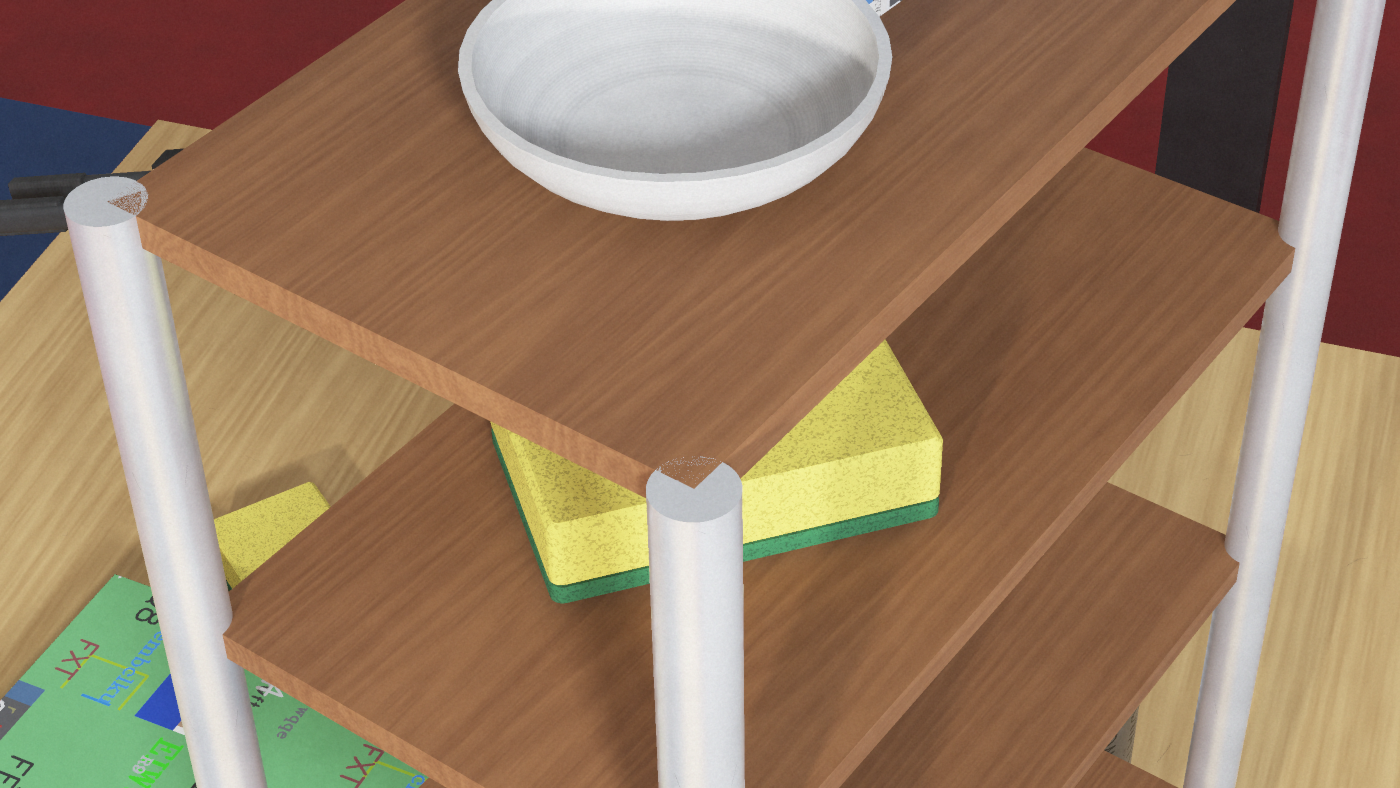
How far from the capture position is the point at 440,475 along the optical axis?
71.0 centimetres

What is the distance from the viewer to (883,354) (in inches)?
27.62

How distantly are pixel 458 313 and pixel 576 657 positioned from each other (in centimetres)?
14.3

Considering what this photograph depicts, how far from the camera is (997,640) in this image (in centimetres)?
84.8

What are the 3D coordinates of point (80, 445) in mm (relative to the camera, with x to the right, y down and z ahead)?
(-338, 28, 1361)

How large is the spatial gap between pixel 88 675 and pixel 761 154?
2.189ft

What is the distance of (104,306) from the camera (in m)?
0.586

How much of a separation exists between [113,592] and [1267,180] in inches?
86.05

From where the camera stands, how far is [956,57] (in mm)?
616

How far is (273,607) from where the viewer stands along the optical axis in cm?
67.1

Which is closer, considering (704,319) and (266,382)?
(704,319)

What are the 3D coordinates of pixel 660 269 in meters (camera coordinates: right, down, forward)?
(-0.009, -0.028, 0.554)

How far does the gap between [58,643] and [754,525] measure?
589 mm

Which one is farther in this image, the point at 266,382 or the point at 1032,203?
the point at 266,382

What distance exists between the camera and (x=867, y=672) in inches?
25.59

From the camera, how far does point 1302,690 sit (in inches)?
47.72

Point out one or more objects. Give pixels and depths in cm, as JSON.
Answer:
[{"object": "bowl", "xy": [674, 97], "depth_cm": 59.8}]

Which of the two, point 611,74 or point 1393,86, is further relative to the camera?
point 1393,86
